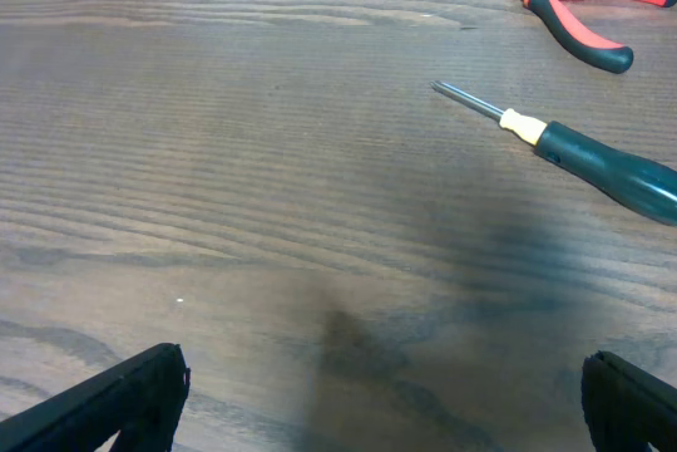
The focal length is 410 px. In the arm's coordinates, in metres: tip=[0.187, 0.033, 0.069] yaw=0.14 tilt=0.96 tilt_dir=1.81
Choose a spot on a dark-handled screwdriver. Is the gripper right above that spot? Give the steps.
Dark-handled screwdriver: at (638, 181)
Going straight down, the gripper lands at: (409, 404)
Error right in the image ≈ 0.104 m
Error up in the image ≈ 0.089 m
Image right, in the arm's axes = (cos(yaw), sin(yaw)) = (cos(0.14), sin(0.14)) = (0.990, 0.140)
Image up, in the arm's axes = (-sin(yaw), cos(yaw)) = (-0.140, 0.990)
Move = error right × image right + error up × image up = 0.104 × (0.990, 0.140) + 0.089 × (-0.140, 0.990) = (0.090, 0.103) m
Target = tip + move = (0.187, 0.033) + (0.090, 0.103) = (0.277, 0.136) m
Distance to move = √(0.090² + 0.103²) = 0.137 m
Lined up (within 0.02 m)? 0.137 ≥ 0.02, so no
